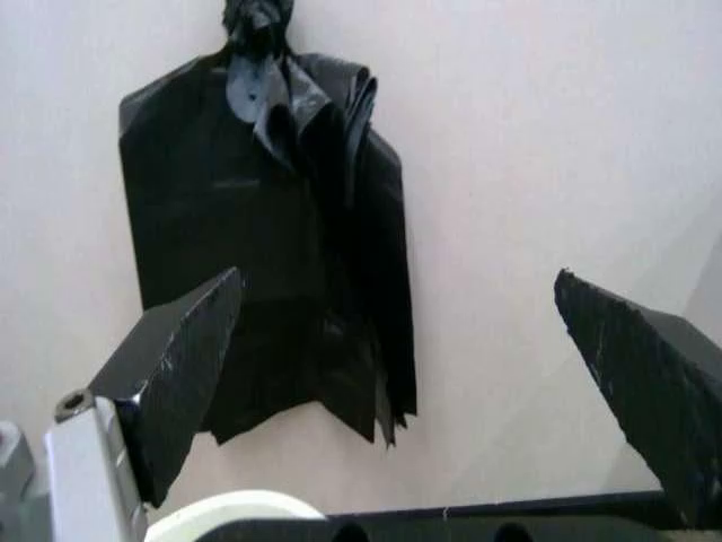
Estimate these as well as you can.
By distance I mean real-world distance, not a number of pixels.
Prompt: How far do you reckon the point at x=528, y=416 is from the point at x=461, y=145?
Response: 30.1 cm

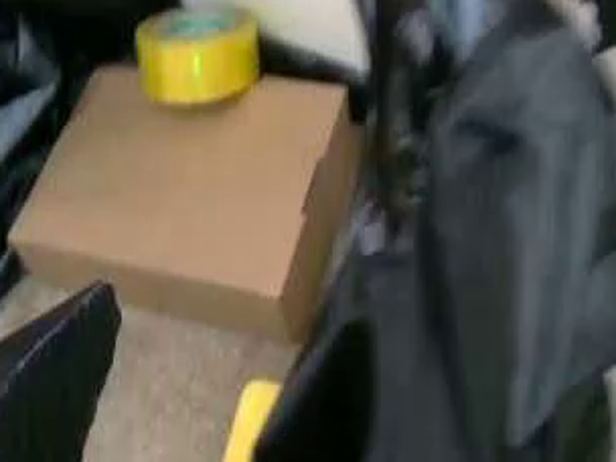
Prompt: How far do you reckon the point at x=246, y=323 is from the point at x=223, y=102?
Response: 17.9 cm

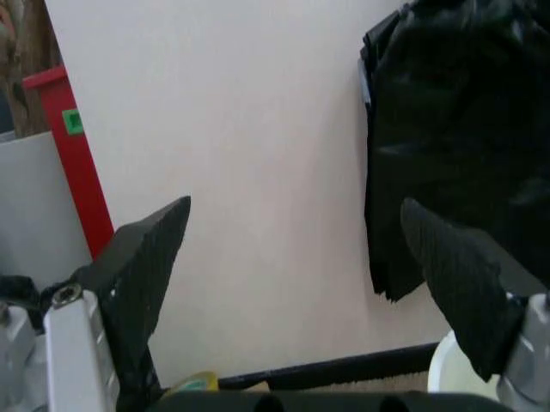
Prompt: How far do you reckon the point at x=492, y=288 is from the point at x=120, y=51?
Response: 51.5 cm

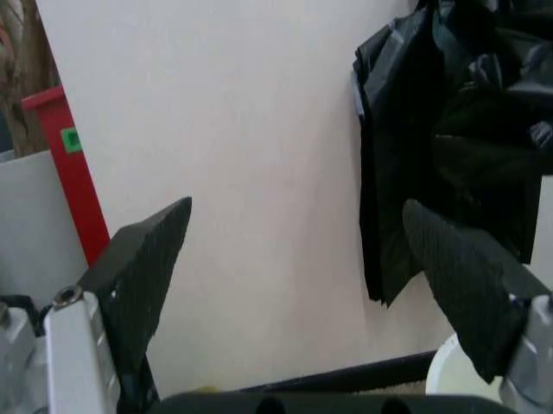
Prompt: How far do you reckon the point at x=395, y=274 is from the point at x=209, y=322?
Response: 36.3 cm

